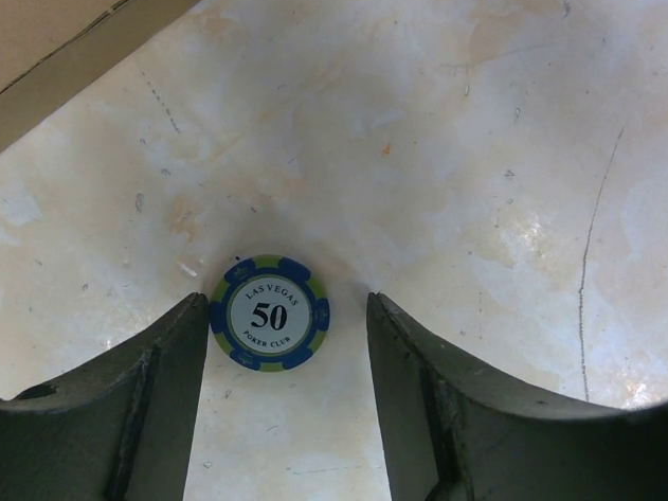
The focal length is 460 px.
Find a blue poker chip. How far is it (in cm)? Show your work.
Location: (268, 299)
Edges: (269, 255), (269, 371)
Apparent size = 371 - 255 = 116 px
Real size ≈ 3.9 cm
Depth = focal length × real size / apparent size = 460 × 3.9 / 116 = 15.5 cm
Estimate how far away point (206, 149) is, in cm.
14.5
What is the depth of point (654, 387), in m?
0.154
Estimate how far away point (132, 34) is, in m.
0.138
